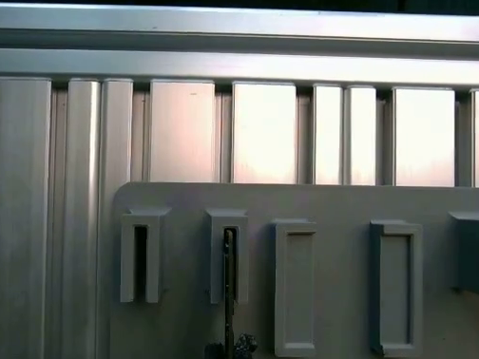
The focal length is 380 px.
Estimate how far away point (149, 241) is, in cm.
15.4
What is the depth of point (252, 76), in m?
0.18
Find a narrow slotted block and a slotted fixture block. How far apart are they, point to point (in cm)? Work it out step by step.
Narrow slotted block: at (395, 307), depth ~ 16.7 cm
Slotted fixture block: at (146, 217), depth ~ 15.5 cm
Difference across the image ~ 11.6 cm
Depth difference = 16.7 - 15.5 = 1.2 cm
Straight-line distance = sqrt(difference across the image**2 + depth difference**2) = sqrt(11.6**2 + 1.2**2) = 11.7 cm
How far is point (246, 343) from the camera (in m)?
0.15
